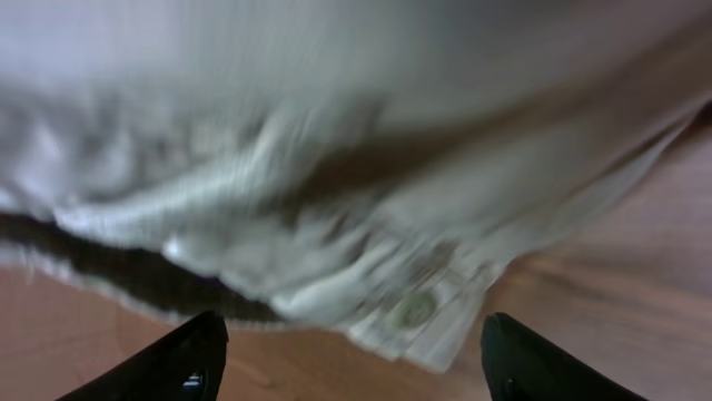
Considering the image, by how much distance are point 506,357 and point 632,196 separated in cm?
15.2

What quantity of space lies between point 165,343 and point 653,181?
216 millimetres

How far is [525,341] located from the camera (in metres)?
0.073

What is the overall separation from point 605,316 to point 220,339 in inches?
7.50

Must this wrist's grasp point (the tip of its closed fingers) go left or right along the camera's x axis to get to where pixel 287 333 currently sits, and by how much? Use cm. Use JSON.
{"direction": "left", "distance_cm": 6.2}

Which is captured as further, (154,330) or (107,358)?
(107,358)

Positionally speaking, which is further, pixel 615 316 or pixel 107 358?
pixel 107 358

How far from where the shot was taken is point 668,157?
17.2 cm

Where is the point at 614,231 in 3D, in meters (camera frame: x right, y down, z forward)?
(0.135, 0.017, 0.185)

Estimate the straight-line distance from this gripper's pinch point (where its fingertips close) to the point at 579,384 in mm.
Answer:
53

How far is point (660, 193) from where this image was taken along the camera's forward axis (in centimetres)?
17.4

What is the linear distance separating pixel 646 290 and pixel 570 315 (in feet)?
0.124

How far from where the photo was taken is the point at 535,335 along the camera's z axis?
3.00 inches

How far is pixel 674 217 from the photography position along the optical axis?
17.0cm

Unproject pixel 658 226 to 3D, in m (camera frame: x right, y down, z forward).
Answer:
(0.149, 0.014, 0.174)

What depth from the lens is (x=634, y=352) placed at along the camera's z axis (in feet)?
0.581

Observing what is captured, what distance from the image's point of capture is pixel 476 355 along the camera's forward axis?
0.744 feet

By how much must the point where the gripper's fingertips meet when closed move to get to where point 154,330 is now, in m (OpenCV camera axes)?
(-0.296, 0.161, 0.440)

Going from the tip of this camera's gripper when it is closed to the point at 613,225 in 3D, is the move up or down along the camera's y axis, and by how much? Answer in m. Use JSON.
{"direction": "up", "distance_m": 0.021}

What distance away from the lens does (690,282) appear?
16.6cm

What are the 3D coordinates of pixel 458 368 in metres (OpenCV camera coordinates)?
(0.069, 0.110, 0.234)

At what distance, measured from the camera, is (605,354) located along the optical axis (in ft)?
0.605

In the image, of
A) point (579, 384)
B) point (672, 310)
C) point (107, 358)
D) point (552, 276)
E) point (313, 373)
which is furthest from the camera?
point (107, 358)

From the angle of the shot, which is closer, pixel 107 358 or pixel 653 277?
pixel 653 277

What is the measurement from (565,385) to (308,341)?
292 millimetres

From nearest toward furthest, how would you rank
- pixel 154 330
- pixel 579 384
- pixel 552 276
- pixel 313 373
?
pixel 579 384, pixel 552 276, pixel 313 373, pixel 154 330

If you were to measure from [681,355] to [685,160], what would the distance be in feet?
0.298
